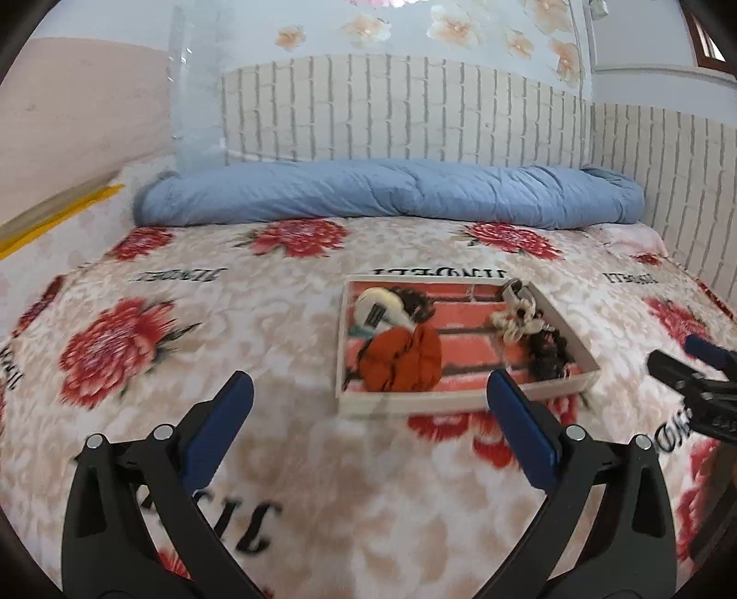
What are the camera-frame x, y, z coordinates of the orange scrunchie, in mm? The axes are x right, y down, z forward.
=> (29, 67, 277)
